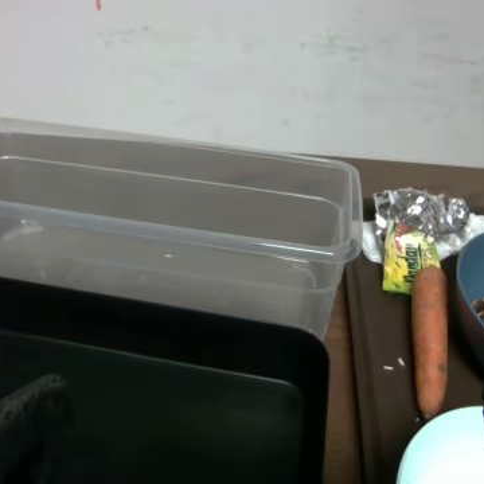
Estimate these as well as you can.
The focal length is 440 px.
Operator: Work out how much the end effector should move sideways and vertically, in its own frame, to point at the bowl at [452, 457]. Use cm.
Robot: 8.6cm to the right, 11.9cm down
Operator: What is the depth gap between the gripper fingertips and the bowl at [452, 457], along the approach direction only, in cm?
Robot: 7.6cm
